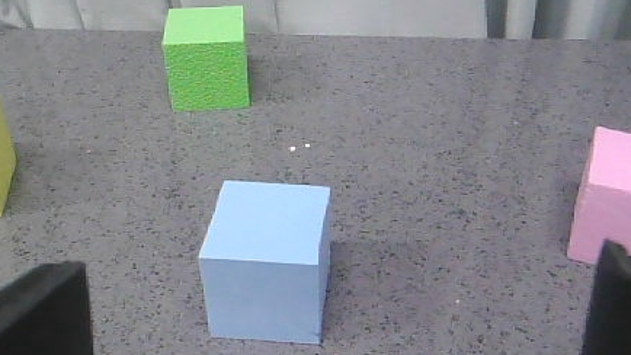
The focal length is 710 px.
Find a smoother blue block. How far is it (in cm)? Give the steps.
Position in the image: (265, 258)
Edges: (259, 338), (269, 183)
Size in pixels = √((269 - 259)² + (338 - 183)²) = 155 px
Actual size ≈ 8.3 cm
Distance = focal length × actual size / size in pixels = 710 × 8.3 / 155 = 38.0 cm
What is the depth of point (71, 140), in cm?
53.9
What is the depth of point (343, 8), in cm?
66.4
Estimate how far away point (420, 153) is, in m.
0.52
